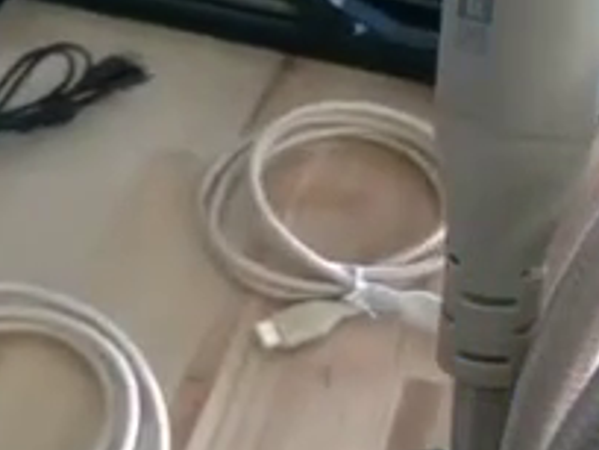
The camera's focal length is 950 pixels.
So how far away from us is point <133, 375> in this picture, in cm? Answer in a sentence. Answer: That's 46.1 centimeters.
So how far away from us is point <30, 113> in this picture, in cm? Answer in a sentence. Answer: That's 57.8 centimeters.
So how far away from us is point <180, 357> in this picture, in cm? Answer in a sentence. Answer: That's 47.2 centimeters.
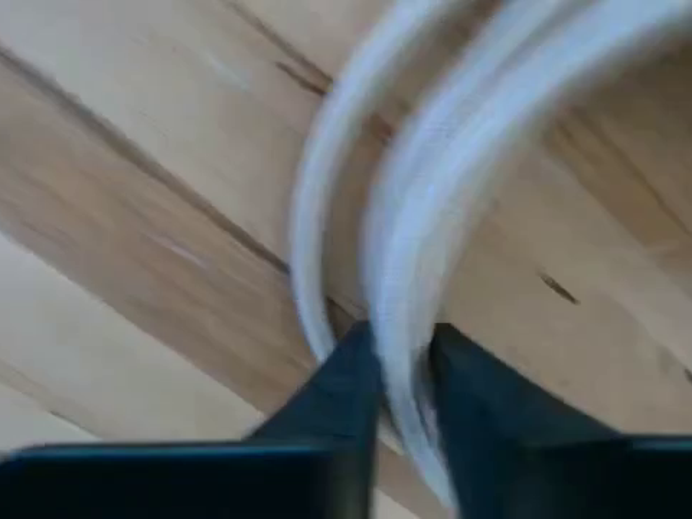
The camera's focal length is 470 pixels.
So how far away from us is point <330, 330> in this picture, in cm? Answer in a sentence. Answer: That's 10.5 centimeters.
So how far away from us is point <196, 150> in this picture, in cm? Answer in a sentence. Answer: That's 8.7 centimeters.
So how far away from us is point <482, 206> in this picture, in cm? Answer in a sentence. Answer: That's 8.6 centimeters.
